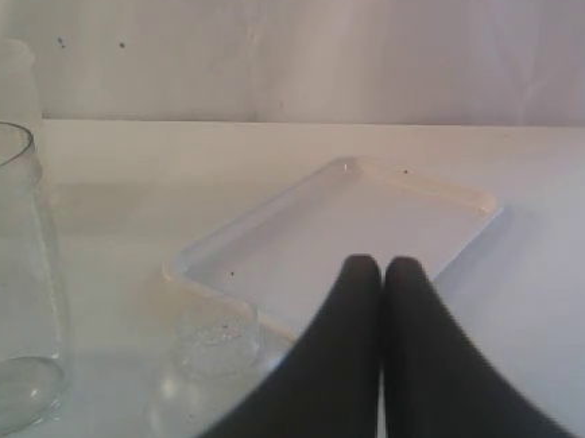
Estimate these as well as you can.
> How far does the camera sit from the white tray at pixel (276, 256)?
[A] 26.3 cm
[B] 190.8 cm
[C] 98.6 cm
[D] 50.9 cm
[D]
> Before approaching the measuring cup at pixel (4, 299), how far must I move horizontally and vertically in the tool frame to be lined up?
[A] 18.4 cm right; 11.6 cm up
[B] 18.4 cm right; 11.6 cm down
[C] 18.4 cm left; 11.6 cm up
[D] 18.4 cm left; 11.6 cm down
[D]
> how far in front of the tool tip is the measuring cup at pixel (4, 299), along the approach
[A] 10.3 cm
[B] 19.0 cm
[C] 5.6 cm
[B]
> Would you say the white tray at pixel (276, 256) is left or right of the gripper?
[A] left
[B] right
[A]
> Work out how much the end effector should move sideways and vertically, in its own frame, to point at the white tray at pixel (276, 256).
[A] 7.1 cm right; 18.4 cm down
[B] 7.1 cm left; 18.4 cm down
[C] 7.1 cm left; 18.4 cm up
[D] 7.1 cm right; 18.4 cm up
[B]
